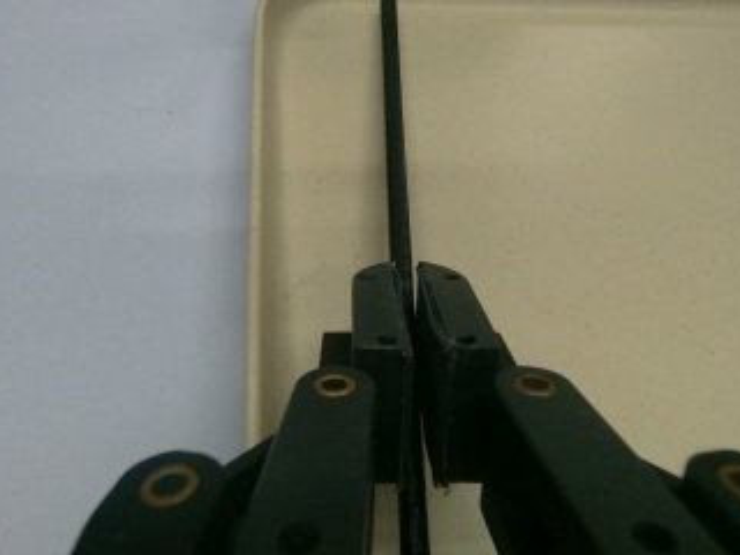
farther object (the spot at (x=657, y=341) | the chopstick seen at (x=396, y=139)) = chopstick seen at (x=396, y=139)
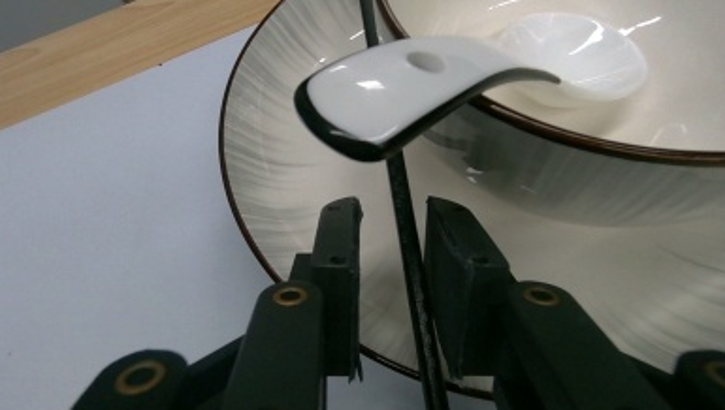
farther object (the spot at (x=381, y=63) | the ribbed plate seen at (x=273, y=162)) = ribbed plate seen at (x=273, y=162)
